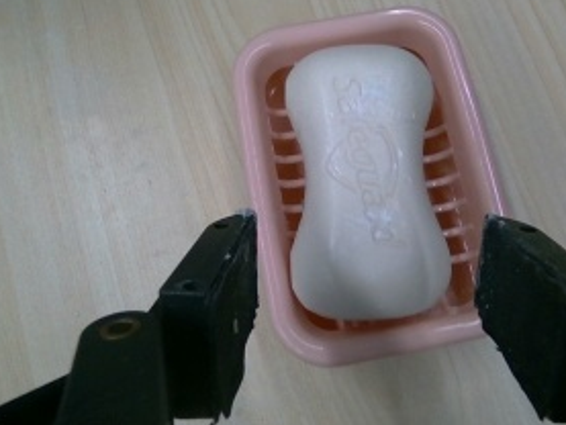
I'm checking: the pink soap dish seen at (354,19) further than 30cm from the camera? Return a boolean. False
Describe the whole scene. A white bar of soap with raised lettering sits in a pink plastic soap dish with a slatted base. The dish is on a light wood-grain surface. Two black gripper fingers reach in from the left and right sides of the view.
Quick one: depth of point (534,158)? About 17.7cm.
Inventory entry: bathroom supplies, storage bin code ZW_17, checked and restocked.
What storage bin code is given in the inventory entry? The storage bin code is ZW_17.
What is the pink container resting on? A light wood-grain surface.
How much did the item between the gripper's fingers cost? The photo doesn't show a price, so I can't tell what it cost.
